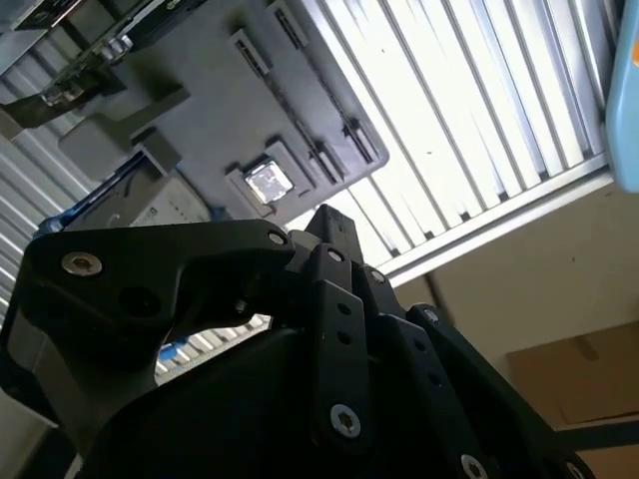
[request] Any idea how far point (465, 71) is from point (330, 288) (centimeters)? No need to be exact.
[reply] roughly 30 centimeters
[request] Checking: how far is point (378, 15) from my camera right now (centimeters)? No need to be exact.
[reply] Depth: 30 centimeters.
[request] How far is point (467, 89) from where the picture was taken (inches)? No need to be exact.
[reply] 13 inches.
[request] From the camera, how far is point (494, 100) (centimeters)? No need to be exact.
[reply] 34 centimeters or so.
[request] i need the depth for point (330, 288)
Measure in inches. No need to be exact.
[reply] 4 inches from the camera.
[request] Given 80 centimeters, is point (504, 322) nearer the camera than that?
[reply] no
